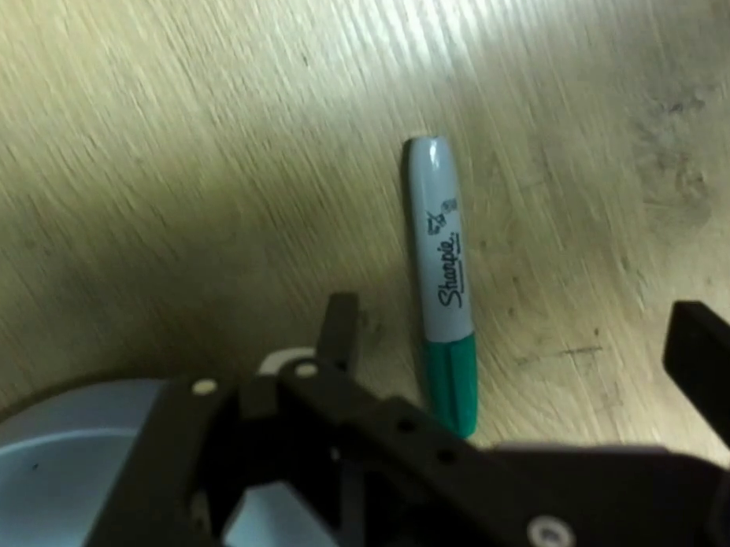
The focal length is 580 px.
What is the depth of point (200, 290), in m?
0.236
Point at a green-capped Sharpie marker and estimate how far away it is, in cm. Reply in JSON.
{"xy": [449, 341], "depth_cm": 24.6}
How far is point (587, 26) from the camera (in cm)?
23.7
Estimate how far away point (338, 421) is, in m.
0.096
